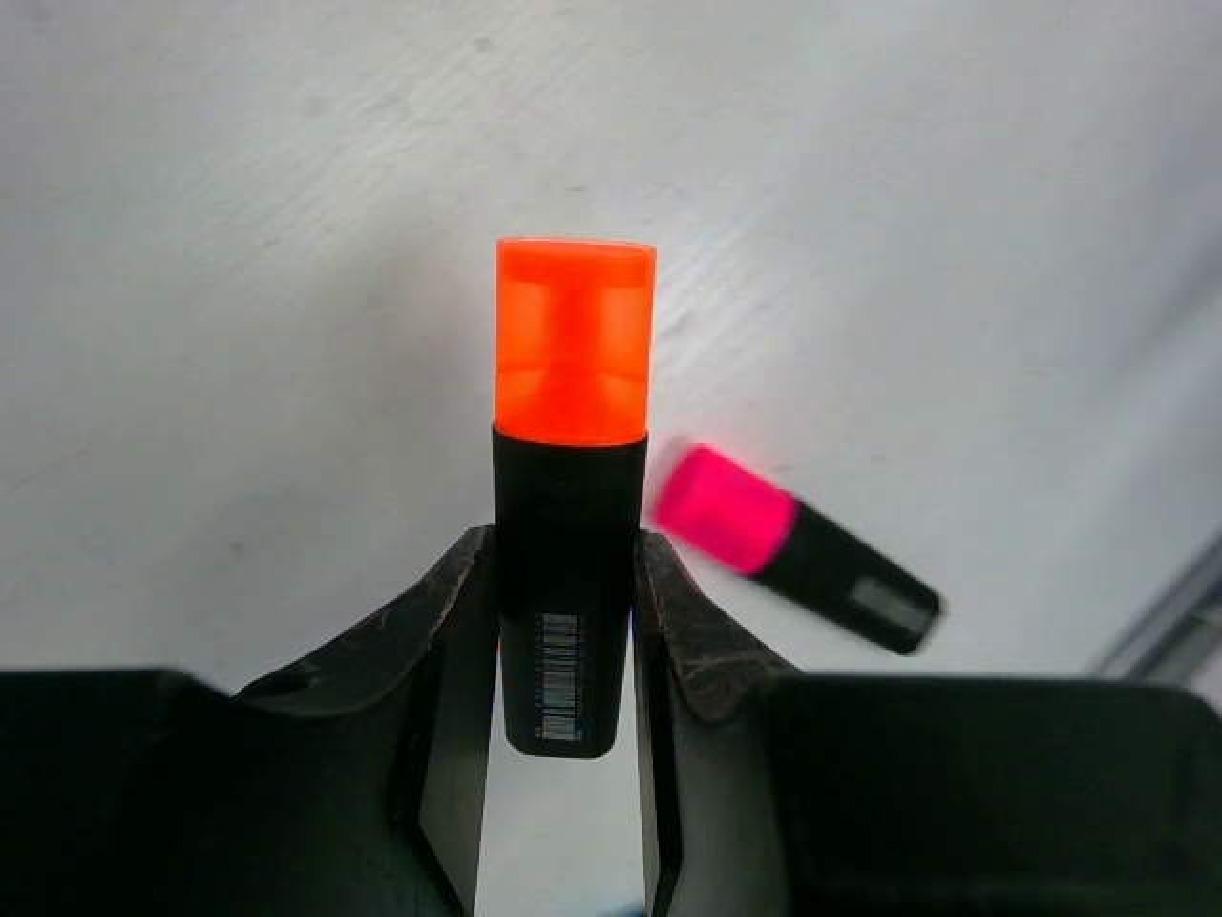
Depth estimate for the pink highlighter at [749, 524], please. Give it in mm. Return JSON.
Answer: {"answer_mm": 202}
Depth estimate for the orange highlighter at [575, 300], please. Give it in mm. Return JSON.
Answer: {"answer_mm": 119}
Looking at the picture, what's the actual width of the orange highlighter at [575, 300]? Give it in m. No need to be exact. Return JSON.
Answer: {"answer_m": 0.03}
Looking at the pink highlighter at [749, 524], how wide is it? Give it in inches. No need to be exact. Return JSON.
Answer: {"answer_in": 1}
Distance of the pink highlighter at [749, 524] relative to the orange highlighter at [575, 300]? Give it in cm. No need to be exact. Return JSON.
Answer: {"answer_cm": 10}
